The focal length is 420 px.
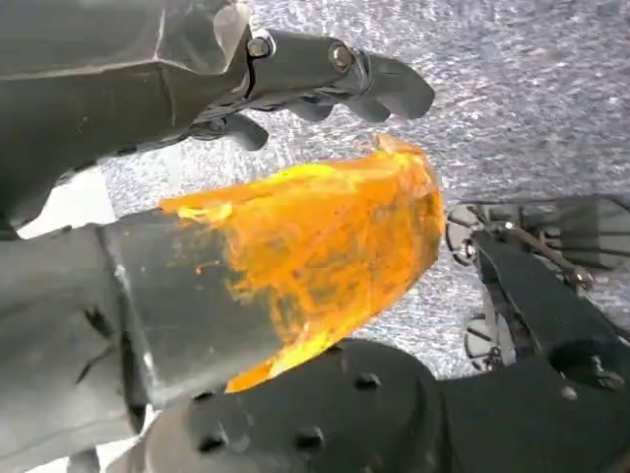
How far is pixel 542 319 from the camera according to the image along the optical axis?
0.279m

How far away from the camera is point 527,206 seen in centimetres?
53.6

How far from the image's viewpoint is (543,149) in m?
0.516

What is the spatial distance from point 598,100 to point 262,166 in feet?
1.792

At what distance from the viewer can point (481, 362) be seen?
643mm

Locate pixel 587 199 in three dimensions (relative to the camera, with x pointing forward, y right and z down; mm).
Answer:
(496, 325, -44)

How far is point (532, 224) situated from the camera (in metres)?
0.532

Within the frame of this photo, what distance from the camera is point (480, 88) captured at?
1.775 ft

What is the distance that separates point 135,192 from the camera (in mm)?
1158

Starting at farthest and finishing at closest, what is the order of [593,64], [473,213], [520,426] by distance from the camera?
[473,213] > [593,64] > [520,426]

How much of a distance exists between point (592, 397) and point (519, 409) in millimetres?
36

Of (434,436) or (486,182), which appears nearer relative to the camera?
(434,436)

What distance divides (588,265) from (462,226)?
0.162 metres

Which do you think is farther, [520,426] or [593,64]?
[593,64]

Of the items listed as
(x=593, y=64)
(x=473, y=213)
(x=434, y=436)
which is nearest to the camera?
(x=434, y=436)

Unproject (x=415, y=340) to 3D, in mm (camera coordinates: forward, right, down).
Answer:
(737, 177, 182)

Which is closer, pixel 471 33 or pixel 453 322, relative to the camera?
pixel 471 33

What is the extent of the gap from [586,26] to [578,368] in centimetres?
40.1

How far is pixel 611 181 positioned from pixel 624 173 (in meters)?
0.015

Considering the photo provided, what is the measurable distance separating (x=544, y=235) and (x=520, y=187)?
2.71 inches

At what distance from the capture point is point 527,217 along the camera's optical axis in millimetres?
535

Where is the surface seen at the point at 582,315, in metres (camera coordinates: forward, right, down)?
(0.273, 0.176, 0.052)

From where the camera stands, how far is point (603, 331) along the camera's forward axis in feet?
0.814
